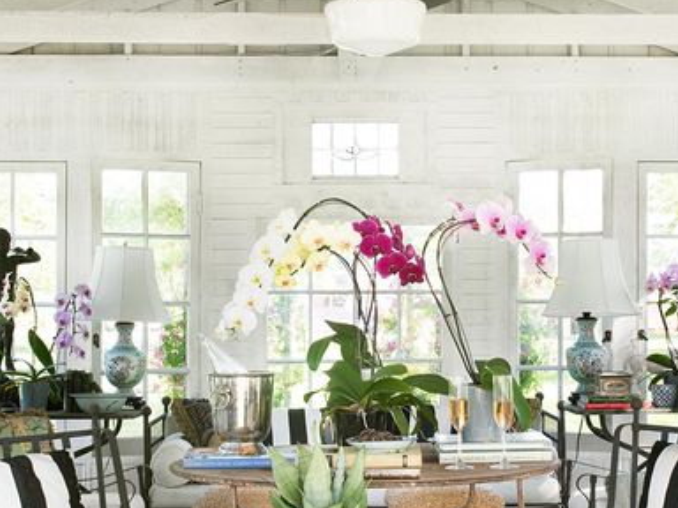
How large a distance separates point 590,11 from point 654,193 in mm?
1250

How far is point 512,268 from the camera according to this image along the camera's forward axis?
322 inches

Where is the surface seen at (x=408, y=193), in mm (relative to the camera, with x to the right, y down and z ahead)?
(449, -387, 8256)

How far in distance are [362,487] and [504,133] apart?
5.35 metres

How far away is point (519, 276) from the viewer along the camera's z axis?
8187mm

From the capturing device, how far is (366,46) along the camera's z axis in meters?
4.62

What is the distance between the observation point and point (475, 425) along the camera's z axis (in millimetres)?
4482

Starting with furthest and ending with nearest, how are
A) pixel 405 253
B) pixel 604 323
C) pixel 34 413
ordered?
pixel 604 323 > pixel 34 413 > pixel 405 253

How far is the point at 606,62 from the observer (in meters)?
8.21

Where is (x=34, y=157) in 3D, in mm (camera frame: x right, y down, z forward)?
(-1911, -601, 8264)

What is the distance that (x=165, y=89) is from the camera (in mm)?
8335

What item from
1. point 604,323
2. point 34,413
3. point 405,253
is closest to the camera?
point 405,253

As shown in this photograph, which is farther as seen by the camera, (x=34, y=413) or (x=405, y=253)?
(x=34, y=413)

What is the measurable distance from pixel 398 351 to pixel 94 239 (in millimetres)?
2044

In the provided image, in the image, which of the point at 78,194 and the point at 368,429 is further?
the point at 78,194

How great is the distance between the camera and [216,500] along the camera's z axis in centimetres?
498

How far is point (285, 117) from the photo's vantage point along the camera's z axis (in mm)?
8327

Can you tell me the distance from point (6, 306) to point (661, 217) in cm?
405

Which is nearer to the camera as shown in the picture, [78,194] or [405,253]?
[405,253]

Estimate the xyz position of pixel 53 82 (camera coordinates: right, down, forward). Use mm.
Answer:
(-1792, -1080, 8295)

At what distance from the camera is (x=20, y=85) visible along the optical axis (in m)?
8.29

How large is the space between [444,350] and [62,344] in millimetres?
2356

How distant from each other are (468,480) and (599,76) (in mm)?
4816
